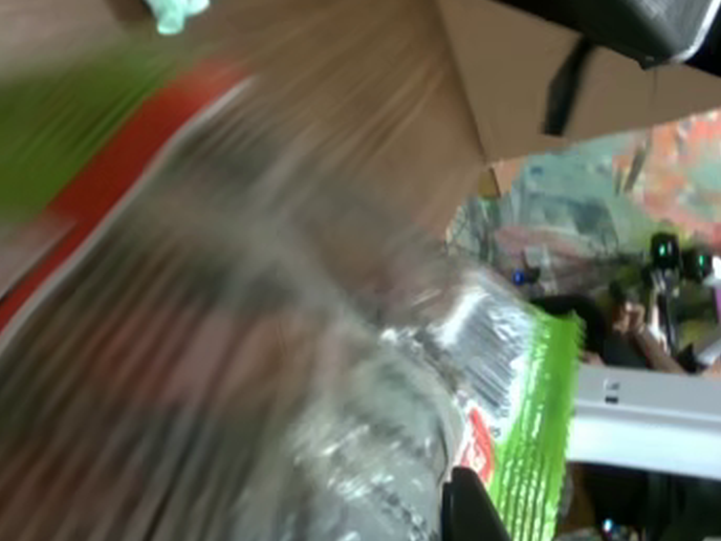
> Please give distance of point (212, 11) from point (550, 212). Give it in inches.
roughly 88.4 inches
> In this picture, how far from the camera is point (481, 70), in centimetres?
roughly 87.7 centimetres
